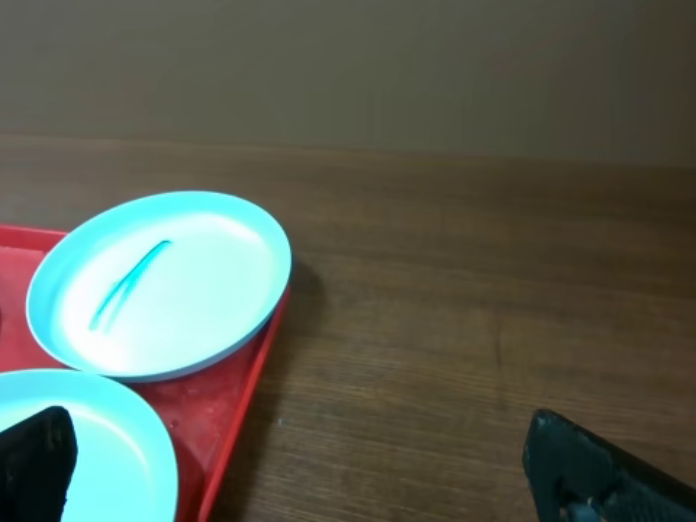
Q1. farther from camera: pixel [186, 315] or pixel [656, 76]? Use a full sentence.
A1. Of the two, pixel [186, 315] and pixel [656, 76], the farther is pixel [656, 76].

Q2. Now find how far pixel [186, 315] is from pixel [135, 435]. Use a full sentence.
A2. Pixel [186, 315] lies at a distance from pixel [135, 435] of about 96 millimetres.

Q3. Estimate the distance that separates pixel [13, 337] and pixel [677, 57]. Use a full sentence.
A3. In the real scene, pixel [13, 337] and pixel [677, 57] are separated by 653 millimetres, point to point.

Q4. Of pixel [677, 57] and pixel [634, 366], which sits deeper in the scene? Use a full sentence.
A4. As for pixel [677, 57] and pixel [634, 366], the farther away is pixel [677, 57].

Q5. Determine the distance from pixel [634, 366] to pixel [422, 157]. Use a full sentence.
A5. The distance from pixel [634, 366] to pixel [422, 157] is 335 millimetres.

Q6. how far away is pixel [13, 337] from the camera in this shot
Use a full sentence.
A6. Looking through the camera, pixel [13, 337] is about 300 millimetres away.

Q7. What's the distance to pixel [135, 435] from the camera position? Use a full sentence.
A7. Looking through the camera, pixel [135, 435] is about 237 millimetres away.

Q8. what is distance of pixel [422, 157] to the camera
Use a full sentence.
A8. From where the picture was taken, pixel [422, 157] is about 574 millimetres away.

